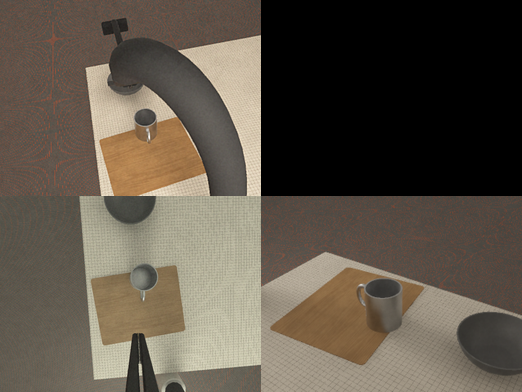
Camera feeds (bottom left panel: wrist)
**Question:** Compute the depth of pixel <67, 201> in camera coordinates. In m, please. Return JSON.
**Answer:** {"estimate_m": 1.142}

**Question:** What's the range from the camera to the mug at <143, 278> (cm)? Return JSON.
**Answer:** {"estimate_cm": 45.6}

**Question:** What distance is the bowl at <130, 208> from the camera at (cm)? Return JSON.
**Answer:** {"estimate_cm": 44.0}

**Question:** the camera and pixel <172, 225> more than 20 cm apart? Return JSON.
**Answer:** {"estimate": true}

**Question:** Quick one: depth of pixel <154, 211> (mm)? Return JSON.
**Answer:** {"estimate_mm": 449}

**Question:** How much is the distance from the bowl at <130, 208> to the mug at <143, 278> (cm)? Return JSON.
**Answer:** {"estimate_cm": 24.2}

